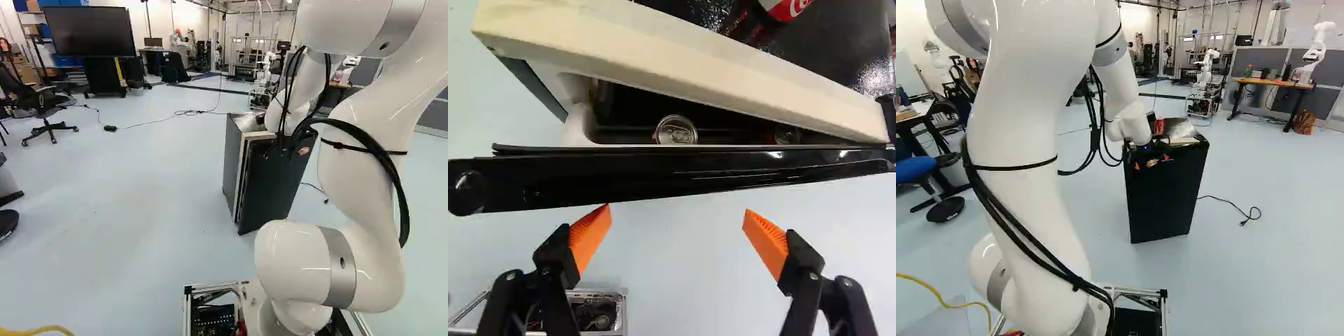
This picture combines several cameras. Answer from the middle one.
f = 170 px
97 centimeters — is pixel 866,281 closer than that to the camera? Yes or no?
no
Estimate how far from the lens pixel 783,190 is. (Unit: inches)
about 47.0 inches
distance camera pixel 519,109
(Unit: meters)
about 0.725 meters
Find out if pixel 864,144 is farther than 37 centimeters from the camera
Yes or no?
no
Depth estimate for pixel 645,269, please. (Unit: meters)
about 0.901 meters
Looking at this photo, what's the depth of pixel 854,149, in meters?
about 0.222 meters
